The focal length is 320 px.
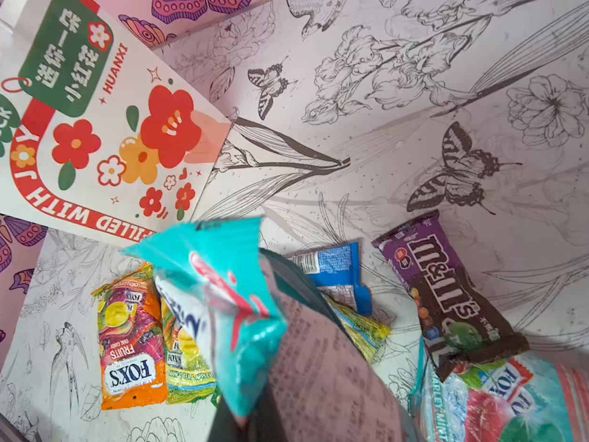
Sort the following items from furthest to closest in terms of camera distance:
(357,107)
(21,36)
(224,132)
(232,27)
1. (232,27)
2. (224,132)
3. (357,107)
4. (21,36)

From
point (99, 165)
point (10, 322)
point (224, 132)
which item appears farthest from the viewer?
point (10, 322)

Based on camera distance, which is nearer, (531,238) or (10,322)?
(531,238)

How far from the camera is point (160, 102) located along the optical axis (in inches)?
13.59

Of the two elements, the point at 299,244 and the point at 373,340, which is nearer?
the point at 373,340

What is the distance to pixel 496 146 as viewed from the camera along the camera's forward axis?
313mm

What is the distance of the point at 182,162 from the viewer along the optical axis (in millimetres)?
398

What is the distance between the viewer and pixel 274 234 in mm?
383

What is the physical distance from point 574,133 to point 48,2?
0.446m

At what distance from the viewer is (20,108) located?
234 millimetres

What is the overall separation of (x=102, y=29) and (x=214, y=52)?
27.7cm

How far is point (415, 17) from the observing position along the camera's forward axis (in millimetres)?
380

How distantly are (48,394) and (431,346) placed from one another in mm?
578

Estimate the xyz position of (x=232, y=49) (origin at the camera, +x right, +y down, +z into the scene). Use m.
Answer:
(-0.104, -0.267, 0.507)

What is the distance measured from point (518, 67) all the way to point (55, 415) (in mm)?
727

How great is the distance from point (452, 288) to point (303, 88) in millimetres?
285

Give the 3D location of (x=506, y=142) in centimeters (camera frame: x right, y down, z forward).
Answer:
(18.2, -6.6, 31.1)

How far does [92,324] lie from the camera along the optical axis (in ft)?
1.585

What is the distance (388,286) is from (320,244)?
0.077 m

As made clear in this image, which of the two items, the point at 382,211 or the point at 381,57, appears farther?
the point at 381,57

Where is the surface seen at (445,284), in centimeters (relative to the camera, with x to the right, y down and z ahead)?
(10.9, 4.3, 26.4)

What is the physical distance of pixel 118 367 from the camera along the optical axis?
40.6cm

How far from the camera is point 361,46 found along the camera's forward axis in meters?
0.401
